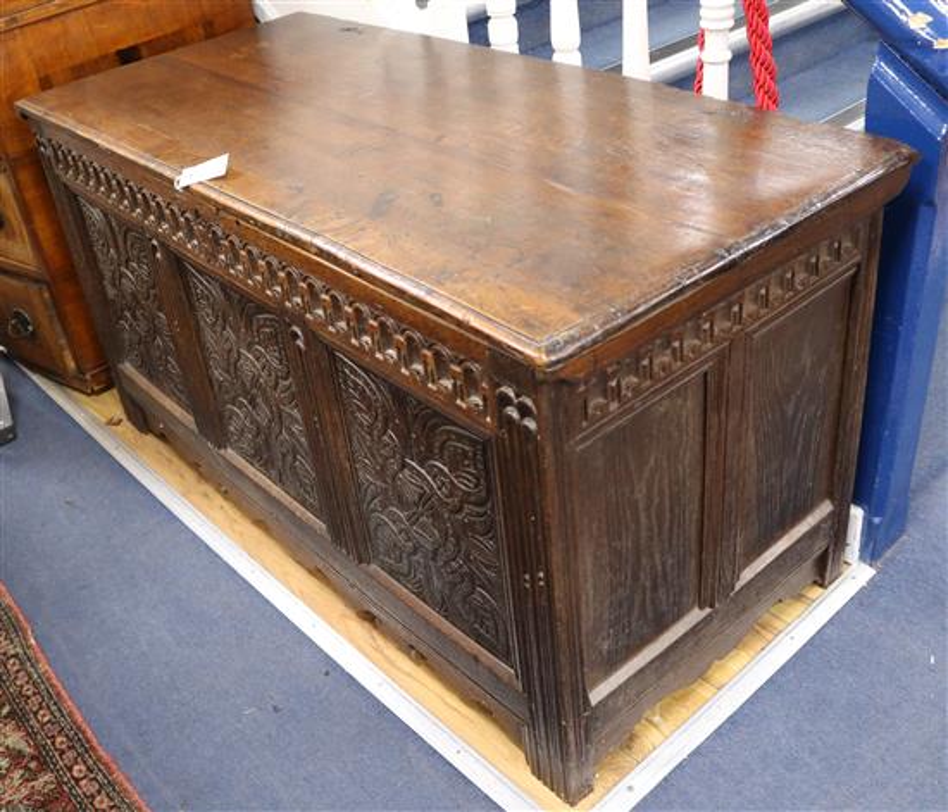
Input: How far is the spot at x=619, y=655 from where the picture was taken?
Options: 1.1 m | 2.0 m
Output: 2.0 m
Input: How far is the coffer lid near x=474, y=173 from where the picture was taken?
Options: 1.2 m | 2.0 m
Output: 2.0 m
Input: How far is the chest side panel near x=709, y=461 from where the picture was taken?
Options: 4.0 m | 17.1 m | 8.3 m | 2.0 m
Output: 2.0 m
